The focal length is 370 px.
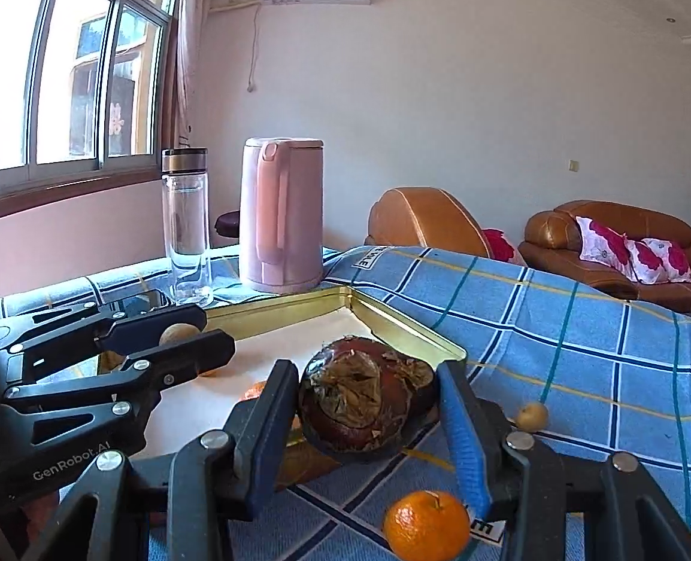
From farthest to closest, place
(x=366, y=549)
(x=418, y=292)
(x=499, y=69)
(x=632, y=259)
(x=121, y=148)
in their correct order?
1. (x=499, y=69)
2. (x=632, y=259)
3. (x=121, y=148)
4. (x=418, y=292)
5. (x=366, y=549)

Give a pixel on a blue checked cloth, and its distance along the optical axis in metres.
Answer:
(629, 376), 0.306 metres

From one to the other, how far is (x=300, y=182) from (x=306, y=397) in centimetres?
43.6

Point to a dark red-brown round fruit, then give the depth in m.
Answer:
(366, 410), 0.100 m

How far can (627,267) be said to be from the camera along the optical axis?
189.9cm

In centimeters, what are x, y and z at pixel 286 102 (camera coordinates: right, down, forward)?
(-42.7, -124.8, 235.0)

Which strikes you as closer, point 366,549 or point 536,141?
point 366,549

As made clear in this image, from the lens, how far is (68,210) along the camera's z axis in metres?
1.182

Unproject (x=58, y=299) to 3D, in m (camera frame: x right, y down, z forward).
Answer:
(-0.410, 0.029, 0.405)

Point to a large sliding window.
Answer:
(42,65)

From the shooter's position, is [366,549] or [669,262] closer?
[366,549]

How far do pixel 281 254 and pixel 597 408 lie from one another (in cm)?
44.0

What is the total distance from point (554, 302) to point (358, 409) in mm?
406

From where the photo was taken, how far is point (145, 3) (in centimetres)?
138.4

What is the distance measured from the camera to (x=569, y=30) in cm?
204.8

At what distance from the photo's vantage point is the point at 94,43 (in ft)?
3.977

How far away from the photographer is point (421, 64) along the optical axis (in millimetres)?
2239

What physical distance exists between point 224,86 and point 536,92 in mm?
2341

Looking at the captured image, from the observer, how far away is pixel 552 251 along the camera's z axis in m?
2.220

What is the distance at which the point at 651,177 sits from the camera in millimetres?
2374
